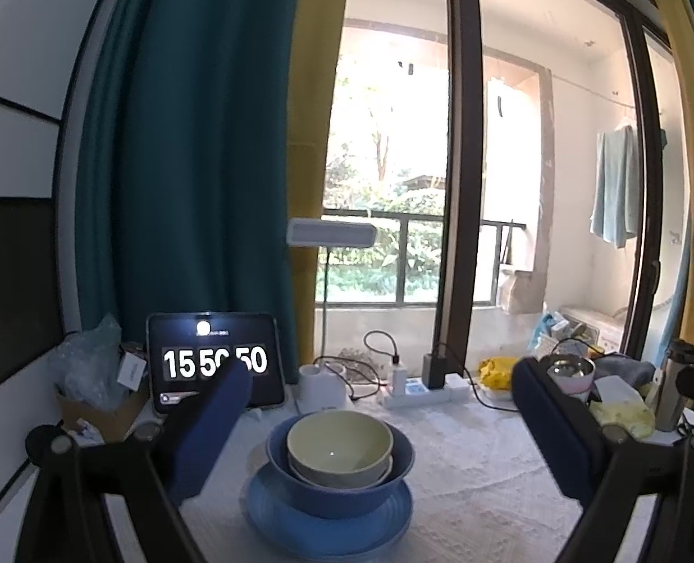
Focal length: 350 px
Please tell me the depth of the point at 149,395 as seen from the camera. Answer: 0.531 m
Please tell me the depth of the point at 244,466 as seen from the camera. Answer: 0.429 m
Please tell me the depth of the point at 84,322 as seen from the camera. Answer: 0.502 m
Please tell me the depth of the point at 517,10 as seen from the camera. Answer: 0.769 m
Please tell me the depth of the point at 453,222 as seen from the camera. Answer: 0.766 m
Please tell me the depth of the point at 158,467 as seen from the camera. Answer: 0.065 m
